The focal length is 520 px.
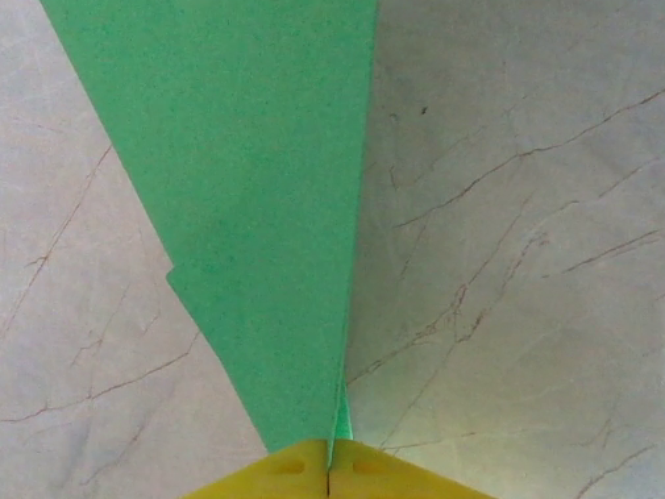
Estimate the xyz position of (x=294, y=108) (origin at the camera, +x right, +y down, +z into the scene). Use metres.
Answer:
(-0.009, -0.032, 0.120)

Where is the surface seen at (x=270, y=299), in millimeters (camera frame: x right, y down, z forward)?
(-14, 11, 116)

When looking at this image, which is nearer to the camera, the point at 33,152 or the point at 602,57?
the point at 602,57

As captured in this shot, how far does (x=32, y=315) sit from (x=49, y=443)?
1.34 inches

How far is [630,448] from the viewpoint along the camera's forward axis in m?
0.091

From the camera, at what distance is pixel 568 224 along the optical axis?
0.099 metres

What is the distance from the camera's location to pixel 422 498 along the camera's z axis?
7.0 cm

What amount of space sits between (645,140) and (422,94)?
0.044m

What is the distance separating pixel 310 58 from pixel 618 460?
10.4 centimetres

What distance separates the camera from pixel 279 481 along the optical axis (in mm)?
73

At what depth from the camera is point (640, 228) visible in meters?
0.095

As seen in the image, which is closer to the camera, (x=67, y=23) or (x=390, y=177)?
(x=390, y=177)

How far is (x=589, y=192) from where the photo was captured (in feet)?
0.324

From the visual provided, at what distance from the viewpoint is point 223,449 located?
11.5 centimetres

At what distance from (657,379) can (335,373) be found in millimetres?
60

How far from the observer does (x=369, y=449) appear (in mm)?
84

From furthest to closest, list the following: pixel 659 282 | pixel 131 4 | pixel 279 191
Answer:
pixel 131 4 > pixel 279 191 > pixel 659 282

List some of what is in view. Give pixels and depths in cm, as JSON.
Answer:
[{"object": "paper", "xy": [253, 181], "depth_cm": 12.1}]
